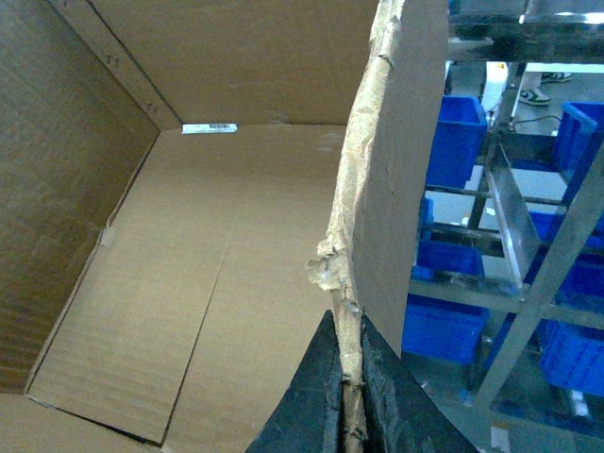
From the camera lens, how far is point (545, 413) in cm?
84.6

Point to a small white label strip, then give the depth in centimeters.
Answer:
(209, 127), 41.1 centimeters

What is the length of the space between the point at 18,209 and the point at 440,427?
1.132ft

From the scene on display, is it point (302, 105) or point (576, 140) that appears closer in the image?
point (302, 105)

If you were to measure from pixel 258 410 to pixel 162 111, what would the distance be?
314mm

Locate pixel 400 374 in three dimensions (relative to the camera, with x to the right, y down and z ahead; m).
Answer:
(0.018, 0.027, 0.073)

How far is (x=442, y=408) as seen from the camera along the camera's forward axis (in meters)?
1.124

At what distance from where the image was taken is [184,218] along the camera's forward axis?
0.360m

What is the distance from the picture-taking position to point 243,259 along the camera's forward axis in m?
0.321

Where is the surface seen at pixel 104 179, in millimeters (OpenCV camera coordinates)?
(-197, -51, 365)

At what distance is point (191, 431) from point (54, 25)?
0.336 metres

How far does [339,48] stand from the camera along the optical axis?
11.22 inches

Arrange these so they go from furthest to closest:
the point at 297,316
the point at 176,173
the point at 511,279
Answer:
the point at 511,279 > the point at 176,173 > the point at 297,316

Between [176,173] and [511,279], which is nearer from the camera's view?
[176,173]

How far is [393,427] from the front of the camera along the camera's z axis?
0.062m

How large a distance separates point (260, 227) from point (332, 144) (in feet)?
0.340

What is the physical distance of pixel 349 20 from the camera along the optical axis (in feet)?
0.858

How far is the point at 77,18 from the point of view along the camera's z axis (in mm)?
316
